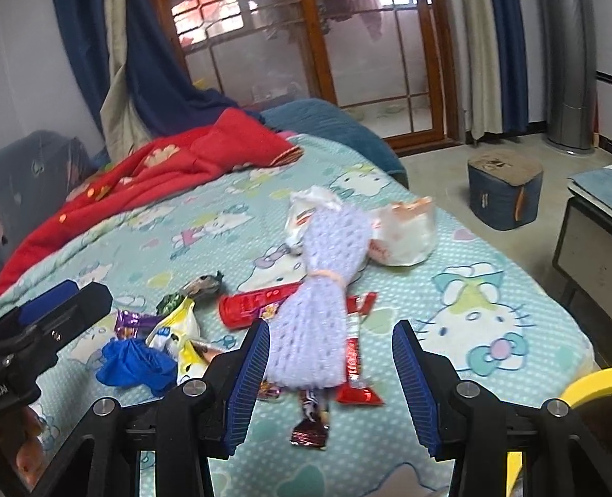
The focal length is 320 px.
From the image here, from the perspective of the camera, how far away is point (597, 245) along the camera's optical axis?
0.508 metres

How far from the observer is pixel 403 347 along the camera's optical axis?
0.324ft

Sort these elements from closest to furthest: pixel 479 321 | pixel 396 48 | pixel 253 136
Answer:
pixel 479 321 < pixel 253 136 < pixel 396 48

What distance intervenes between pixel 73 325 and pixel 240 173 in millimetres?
511

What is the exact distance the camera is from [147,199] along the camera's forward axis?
0.565m

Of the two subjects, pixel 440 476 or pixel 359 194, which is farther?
pixel 359 194

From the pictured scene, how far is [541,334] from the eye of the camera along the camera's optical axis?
0.184 m

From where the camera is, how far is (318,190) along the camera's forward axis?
35.1cm

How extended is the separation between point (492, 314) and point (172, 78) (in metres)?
1.653

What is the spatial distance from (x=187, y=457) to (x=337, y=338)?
140 millimetres

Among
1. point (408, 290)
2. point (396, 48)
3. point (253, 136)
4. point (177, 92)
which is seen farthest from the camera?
point (396, 48)

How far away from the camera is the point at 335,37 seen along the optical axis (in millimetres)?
1583

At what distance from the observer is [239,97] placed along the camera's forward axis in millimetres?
1699

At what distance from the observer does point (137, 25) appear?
3.648 feet

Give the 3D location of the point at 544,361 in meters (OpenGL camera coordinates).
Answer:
(0.167, -0.081, -0.167)

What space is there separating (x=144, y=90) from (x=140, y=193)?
0.987m

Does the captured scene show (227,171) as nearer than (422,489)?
No

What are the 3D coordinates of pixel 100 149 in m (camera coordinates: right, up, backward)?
(-1.231, 0.582, -1.525)

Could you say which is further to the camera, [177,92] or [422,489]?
[177,92]

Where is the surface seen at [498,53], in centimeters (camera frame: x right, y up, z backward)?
(112.3, 118.4, -136.9)

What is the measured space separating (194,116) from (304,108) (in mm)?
541

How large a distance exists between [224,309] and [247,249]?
12.3 cm

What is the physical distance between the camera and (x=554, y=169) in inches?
54.64
